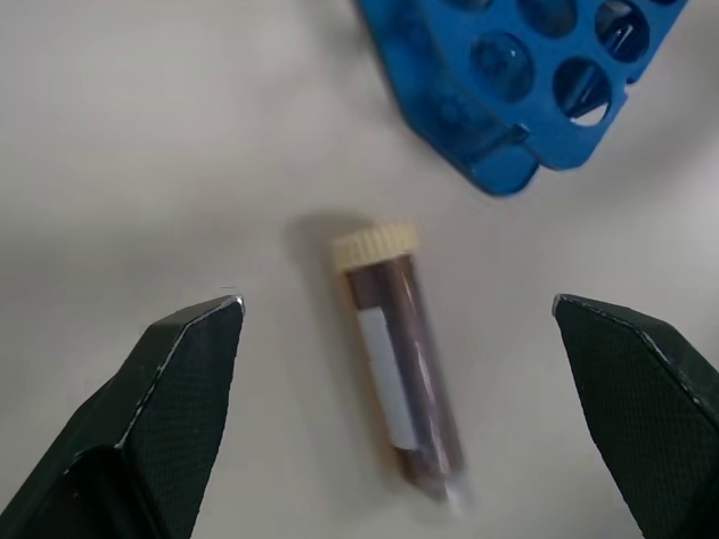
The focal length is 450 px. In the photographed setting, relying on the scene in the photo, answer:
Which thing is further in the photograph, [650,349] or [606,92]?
[606,92]

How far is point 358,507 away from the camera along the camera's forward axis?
7.07 inches

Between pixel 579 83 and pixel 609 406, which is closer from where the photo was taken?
pixel 609 406

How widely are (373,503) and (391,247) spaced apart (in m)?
0.104

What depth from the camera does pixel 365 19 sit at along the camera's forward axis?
20.1cm

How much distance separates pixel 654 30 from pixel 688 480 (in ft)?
0.645

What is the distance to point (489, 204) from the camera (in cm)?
21.1

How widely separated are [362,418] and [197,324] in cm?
12.2

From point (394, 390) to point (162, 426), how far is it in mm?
114

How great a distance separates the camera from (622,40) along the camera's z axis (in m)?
0.188

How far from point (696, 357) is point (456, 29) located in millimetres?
143

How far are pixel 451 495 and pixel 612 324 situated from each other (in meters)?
0.138

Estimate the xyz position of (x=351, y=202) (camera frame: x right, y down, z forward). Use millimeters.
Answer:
(-3, -29, 192)

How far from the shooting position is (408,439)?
16.8 cm

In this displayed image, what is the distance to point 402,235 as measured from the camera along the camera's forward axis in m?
0.169

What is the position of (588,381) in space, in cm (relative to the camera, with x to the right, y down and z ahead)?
(4.5, 2.2, 8.8)

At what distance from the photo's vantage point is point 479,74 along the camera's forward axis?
0.556 ft

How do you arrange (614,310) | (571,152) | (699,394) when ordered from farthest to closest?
(571,152) > (614,310) > (699,394)

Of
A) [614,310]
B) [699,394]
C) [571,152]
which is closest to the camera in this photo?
[699,394]

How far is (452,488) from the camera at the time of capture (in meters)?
0.187

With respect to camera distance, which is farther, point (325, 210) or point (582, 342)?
point (325, 210)

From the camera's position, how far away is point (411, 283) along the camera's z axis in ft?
0.561

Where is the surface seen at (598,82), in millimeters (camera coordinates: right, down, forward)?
(97, -76, 181)
